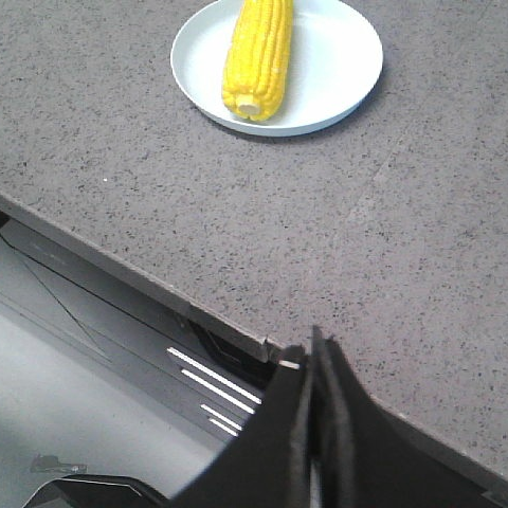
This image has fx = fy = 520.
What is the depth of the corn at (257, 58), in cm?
42.8
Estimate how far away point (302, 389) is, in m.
0.091
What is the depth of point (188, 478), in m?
1.117
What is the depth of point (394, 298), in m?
0.354
